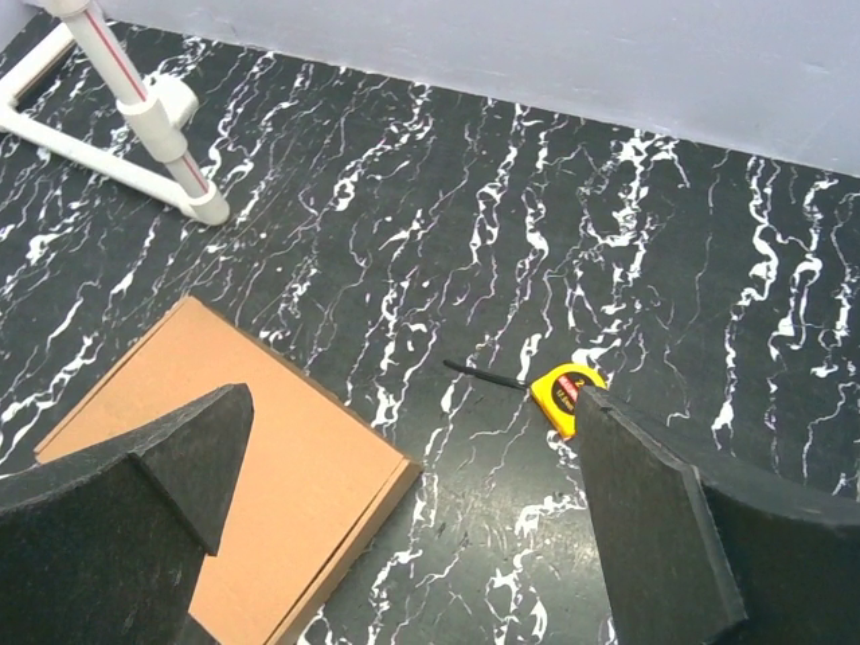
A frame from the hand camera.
The along-axis distance from the fingertips to the plain brown cardboard box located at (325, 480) works out to 117 mm.
With respect to the gripper tips, the lateral displacement of the plain brown cardboard box is 78 mm to the left.
